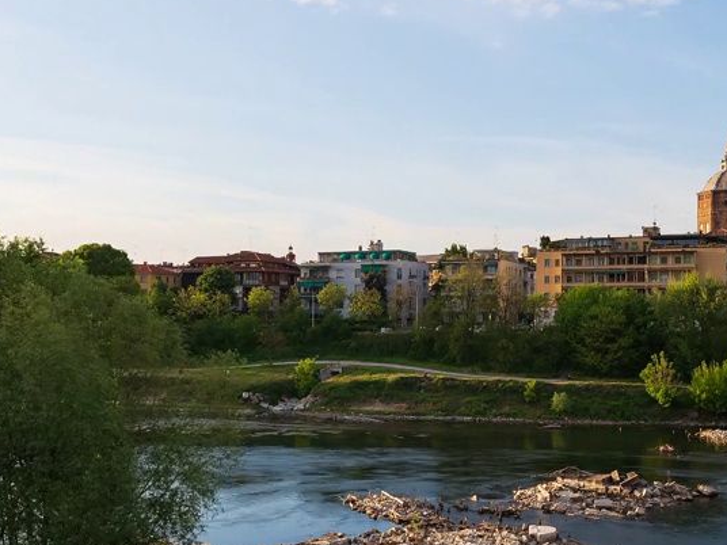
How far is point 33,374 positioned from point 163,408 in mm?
11027

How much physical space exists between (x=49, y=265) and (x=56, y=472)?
2193 cm

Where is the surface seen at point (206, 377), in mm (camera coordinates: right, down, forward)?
(-4780, 3210, 31948)

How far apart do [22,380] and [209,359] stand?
15809 mm

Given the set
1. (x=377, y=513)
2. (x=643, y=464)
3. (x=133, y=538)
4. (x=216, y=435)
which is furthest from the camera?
(x=643, y=464)

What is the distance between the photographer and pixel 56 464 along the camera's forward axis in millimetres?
20442

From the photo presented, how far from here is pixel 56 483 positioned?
20163 mm

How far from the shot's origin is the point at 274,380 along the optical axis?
77669 millimetres

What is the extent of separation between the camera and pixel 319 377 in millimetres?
79418

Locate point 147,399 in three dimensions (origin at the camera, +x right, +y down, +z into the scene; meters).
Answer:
(-7.27, 4.26, 35.23)

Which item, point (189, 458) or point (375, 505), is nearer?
point (189, 458)

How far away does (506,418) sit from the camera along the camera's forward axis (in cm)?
6781

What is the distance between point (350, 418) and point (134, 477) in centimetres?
4816

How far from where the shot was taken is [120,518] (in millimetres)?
19862

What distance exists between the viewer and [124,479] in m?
20.6

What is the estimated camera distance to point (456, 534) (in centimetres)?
3460

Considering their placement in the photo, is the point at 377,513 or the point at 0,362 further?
the point at 377,513

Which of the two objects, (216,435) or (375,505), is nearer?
(216,435)

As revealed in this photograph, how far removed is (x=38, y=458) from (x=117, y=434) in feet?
7.10

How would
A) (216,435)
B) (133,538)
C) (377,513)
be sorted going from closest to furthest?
(133,538)
(216,435)
(377,513)

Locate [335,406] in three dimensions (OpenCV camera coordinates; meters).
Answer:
(-1.92, 9.28, 72.46)

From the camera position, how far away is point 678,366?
71595 millimetres

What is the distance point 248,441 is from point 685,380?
31.5 metres
